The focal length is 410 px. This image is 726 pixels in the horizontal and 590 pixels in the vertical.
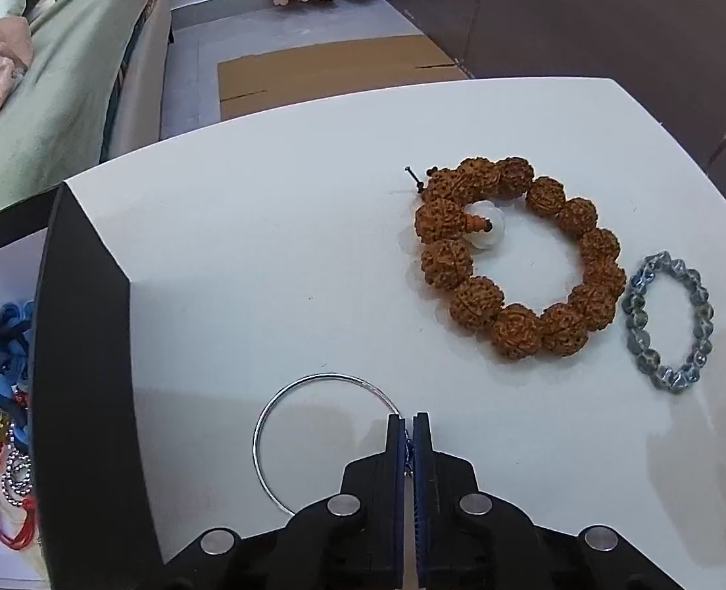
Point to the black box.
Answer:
[87,363]

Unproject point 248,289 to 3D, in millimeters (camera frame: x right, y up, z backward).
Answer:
(-44, 2, -150)

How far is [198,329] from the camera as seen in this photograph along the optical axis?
142mm

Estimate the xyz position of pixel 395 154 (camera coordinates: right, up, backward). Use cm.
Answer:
(1.5, 6.9, -18.9)

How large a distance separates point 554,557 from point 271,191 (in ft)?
0.557

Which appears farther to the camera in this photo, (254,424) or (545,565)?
(254,424)

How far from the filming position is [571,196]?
18.2 centimetres

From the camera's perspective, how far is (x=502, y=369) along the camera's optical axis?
0.451ft

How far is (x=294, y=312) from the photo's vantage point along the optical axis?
0.480 feet

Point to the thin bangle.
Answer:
(296, 384)

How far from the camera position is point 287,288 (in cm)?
15.1

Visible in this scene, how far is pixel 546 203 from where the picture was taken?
164 millimetres

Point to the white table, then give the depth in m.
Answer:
(271,270), 0.155 m

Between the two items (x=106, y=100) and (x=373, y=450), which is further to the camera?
(x=106, y=100)

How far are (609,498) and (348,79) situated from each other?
1108mm

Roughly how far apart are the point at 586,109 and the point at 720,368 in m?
0.188

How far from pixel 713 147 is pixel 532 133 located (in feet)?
1.687

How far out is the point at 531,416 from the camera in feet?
0.423

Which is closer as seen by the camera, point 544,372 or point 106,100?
point 544,372

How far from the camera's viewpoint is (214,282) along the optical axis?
15.1 cm
